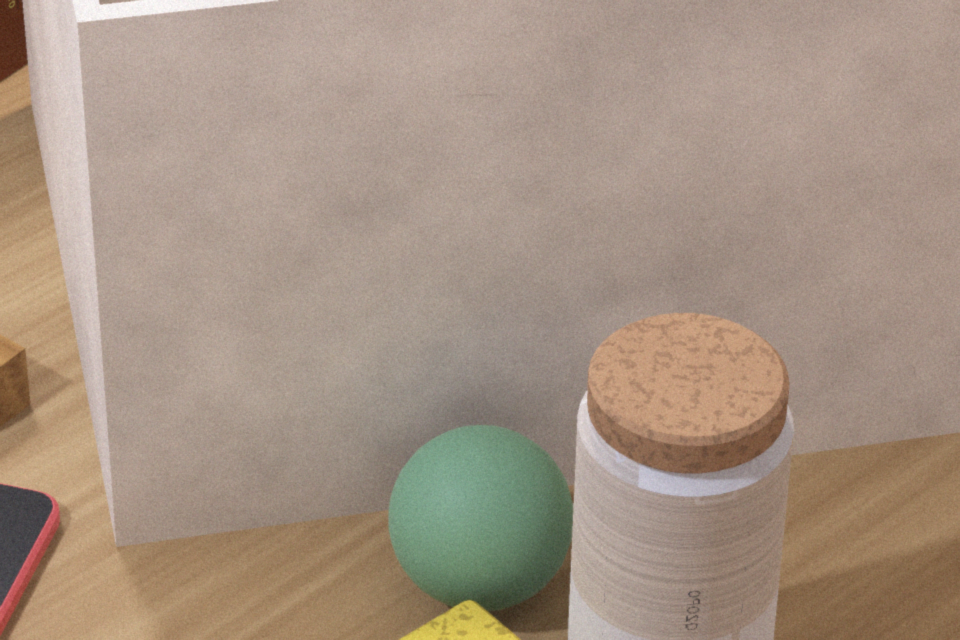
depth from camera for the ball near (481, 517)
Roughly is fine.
44 inches
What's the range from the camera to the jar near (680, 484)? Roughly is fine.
41 inches
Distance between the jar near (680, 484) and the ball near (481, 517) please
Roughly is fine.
4 inches
